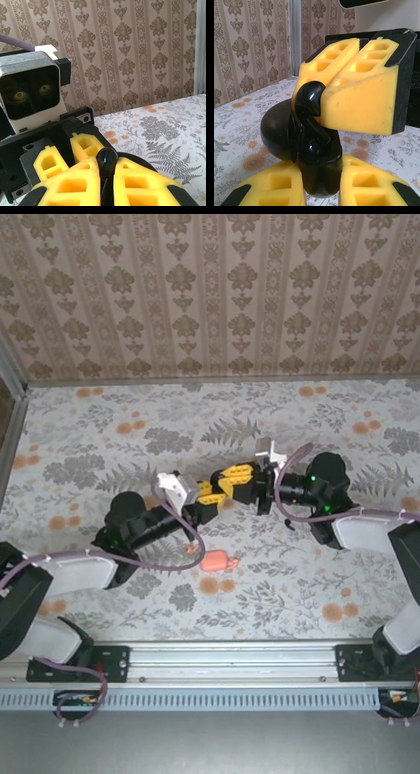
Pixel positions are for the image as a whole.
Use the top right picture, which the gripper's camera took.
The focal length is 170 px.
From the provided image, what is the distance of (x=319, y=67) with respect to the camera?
0.325 ft

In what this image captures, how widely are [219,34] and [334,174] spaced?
0.594 metres

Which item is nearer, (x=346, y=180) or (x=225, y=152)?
(x=346, y=180)

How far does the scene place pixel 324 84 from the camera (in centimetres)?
8.3

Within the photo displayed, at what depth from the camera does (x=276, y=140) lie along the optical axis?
68 mm

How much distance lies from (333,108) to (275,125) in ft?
0.083

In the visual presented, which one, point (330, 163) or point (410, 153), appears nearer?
point (330, 163)

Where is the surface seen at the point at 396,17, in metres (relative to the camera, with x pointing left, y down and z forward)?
(-0.056, -0.060, 0.116)

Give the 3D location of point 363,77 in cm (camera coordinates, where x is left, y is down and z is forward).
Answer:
(-2.0, -1.1, 7.0)

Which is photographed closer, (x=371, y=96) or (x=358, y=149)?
(x=371, y=96)

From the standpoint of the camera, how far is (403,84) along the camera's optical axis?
79 millimetres

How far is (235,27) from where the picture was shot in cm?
55.3

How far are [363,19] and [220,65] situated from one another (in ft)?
1.787

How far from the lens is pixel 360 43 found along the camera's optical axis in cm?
11.3

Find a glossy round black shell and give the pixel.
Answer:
[318, 159]

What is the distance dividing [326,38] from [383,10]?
1.89 inches

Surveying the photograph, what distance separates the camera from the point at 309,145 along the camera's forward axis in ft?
0.244

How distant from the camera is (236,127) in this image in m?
0.437
